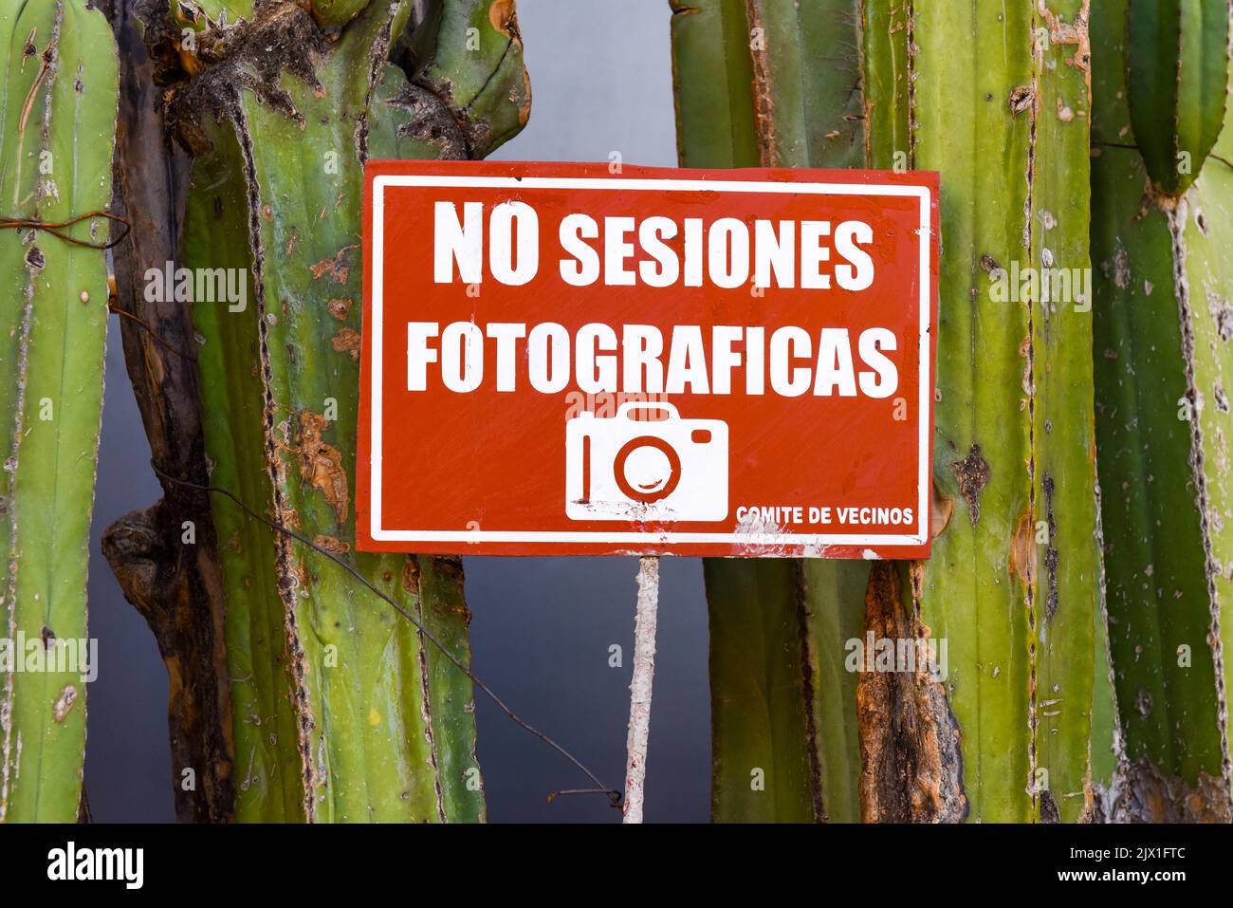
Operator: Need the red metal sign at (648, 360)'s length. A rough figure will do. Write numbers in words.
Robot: Thirty centimetres
